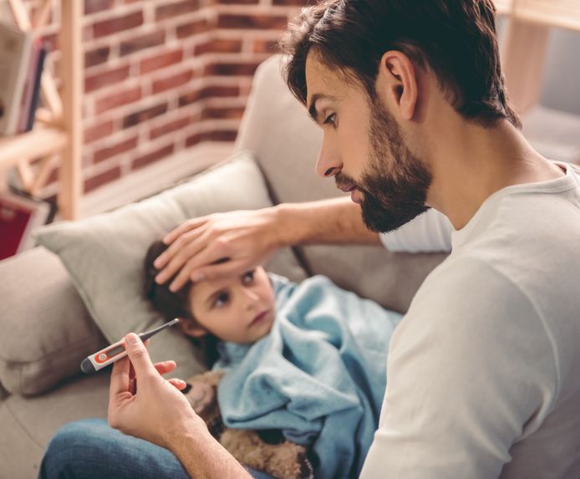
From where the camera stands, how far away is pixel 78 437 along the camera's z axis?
1.17m

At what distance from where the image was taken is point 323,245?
1.64 meters

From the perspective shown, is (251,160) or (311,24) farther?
(251,160)

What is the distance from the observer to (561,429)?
3.02ft

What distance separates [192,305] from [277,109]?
0.59 meters

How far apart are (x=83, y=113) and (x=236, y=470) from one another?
1.99 metres

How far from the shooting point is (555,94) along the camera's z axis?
292cm

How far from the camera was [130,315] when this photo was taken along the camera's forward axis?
56.3 inches

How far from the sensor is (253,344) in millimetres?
1485

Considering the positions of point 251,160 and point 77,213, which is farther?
point 77,213

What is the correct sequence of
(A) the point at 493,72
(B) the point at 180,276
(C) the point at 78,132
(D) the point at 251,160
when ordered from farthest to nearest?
(C) the point at 78,132
(D) the point at 251,160
(B) the point at 180,276
(A) the point at 493,72

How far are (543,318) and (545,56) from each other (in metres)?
2.14

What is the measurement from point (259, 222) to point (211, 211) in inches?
6.9

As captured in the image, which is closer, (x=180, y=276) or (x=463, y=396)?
(x=463, y=396)

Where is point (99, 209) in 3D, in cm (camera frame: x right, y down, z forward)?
(-75, -12, 295)

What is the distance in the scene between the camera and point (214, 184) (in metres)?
1.67

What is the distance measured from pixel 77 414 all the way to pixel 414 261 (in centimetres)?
74

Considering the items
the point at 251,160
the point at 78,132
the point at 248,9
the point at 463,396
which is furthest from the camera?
the point at 248,9

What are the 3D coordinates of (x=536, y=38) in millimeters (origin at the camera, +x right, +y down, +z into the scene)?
(844, -688, 2539)

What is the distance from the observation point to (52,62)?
8.32ft

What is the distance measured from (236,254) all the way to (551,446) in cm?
70

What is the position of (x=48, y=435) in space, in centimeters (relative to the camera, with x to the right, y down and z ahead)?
(-45, 37, 138)

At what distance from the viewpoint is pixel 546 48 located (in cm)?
267
